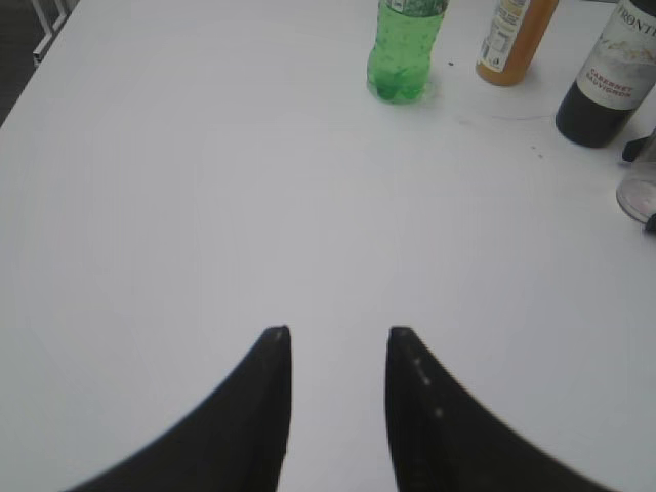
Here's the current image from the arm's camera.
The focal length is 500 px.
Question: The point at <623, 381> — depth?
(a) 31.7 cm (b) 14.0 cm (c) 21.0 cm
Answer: (a)

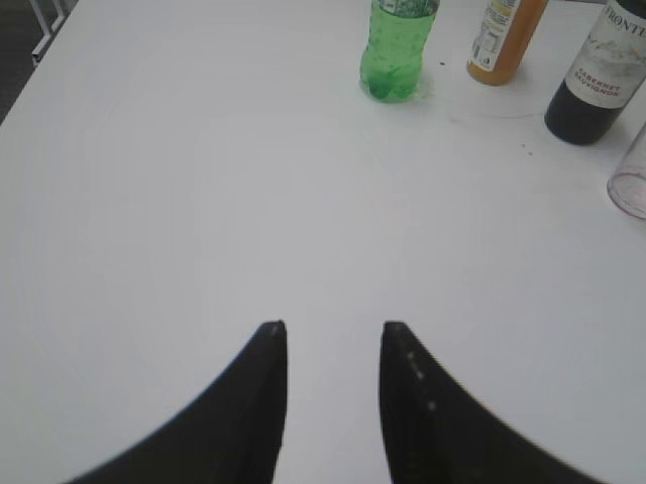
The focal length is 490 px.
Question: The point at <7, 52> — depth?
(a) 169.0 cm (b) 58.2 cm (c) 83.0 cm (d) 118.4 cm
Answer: (a)

